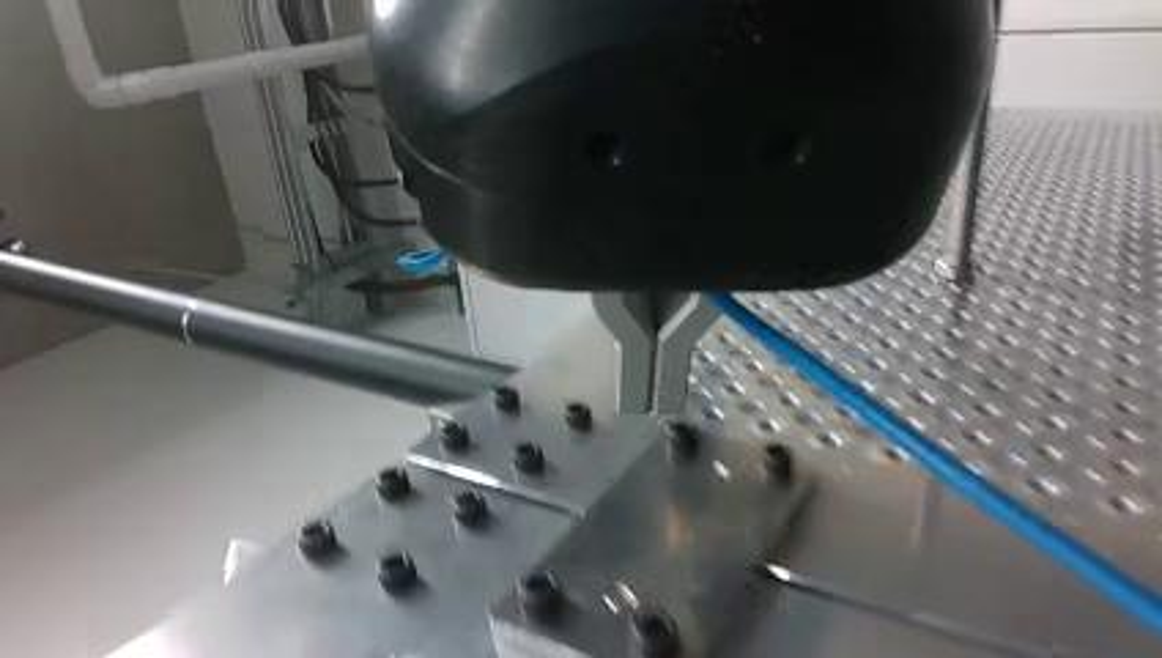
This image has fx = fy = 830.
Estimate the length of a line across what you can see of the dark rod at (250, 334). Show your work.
True size ≈ 2.5 cm
Edge pixels: (246, 355), (256, 312)
Size in pixels = sqrt((256 - 246)^2 + (355 - 312)^2) = 44 px
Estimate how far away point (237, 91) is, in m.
2.33
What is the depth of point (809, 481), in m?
0.25
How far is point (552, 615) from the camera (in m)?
0.20
